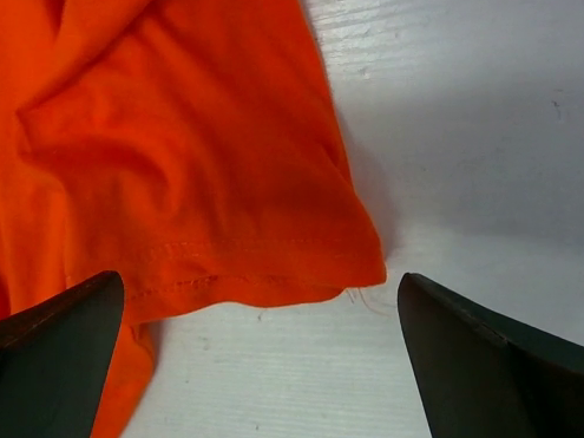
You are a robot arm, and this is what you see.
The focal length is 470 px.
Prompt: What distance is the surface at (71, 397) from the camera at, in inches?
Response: 4.2

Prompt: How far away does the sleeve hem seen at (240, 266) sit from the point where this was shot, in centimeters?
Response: 18.9

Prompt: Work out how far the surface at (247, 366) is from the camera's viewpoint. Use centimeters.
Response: 22.2

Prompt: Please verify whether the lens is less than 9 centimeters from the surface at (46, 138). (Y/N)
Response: N.

